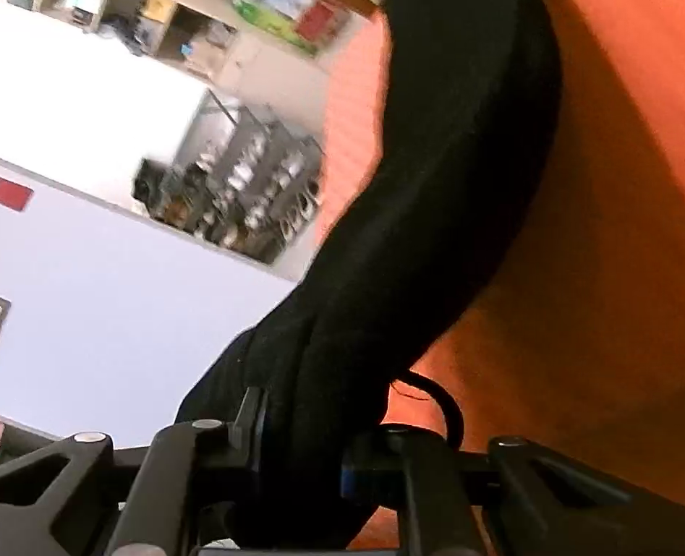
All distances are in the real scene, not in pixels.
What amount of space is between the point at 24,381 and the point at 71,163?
7.571 feet

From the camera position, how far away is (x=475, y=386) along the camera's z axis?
359mm

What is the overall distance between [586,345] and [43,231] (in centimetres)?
174.2

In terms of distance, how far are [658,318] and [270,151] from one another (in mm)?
2874

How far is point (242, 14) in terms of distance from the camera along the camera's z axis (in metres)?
2.562

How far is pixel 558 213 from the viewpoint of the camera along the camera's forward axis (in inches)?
13.69

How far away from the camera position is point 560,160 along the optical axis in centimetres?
36.0

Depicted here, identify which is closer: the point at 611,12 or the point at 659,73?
the point at 659,73

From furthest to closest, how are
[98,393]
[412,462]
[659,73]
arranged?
[98,393] → [659,73] → [412,462]

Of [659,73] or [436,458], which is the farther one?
[659,73]

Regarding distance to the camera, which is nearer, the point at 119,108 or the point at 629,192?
the point at 629,192

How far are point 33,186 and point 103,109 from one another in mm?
1431

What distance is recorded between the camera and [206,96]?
9.276 feet

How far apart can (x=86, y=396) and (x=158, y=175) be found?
2.071 m

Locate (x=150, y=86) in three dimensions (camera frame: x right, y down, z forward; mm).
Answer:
(-1070, -1088, 2781)

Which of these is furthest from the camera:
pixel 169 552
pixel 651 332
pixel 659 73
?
pixel 659 73

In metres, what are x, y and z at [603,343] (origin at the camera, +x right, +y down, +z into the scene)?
(0.151, 0.038, 0.284)

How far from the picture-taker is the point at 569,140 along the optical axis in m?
0.359

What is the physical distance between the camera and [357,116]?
0.763 m

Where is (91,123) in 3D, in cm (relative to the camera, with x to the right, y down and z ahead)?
(-152.0, -94.6, 294.9)

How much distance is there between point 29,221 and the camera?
1584mm

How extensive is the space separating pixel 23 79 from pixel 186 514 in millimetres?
3433

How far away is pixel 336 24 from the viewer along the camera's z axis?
2.484 m
